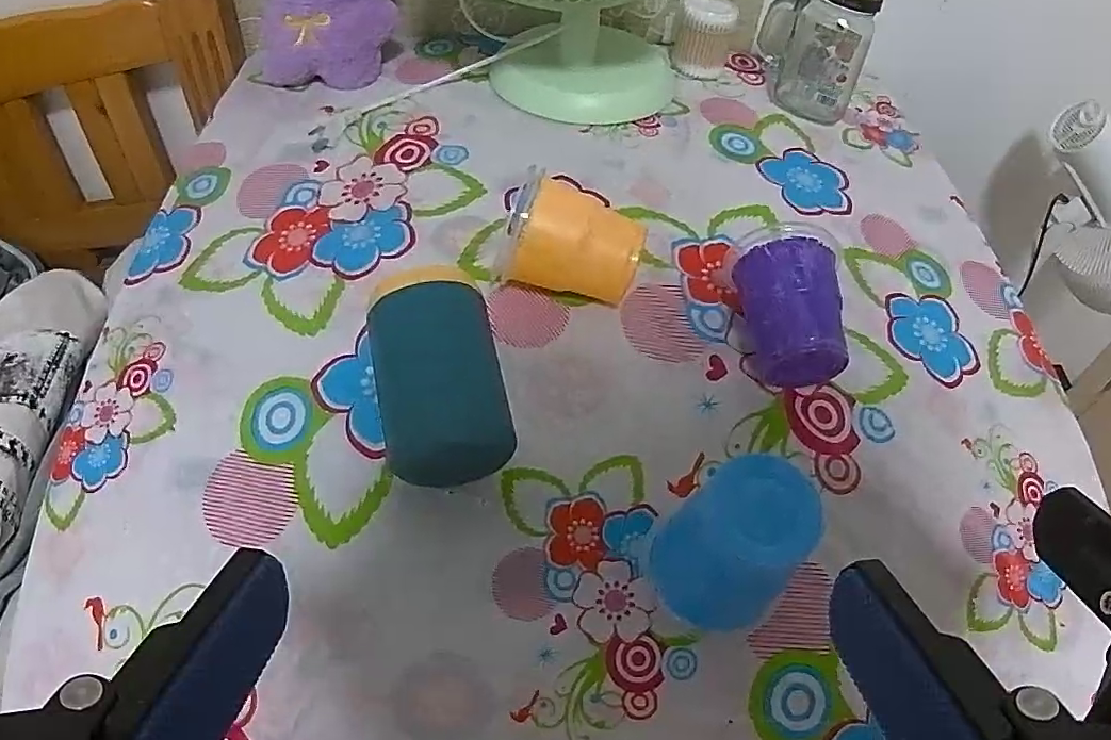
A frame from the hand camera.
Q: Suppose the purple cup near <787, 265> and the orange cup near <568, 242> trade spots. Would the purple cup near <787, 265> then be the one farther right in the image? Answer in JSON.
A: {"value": "no"}
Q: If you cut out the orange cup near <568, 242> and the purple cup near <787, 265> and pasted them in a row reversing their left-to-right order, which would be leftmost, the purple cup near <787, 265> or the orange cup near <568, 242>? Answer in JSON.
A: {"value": "the purple cup"}
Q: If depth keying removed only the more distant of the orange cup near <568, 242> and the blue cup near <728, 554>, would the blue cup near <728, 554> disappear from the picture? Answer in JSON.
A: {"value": "no"}
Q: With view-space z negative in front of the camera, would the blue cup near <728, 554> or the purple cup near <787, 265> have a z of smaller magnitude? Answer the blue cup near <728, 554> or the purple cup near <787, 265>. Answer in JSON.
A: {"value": "the blue cup"}
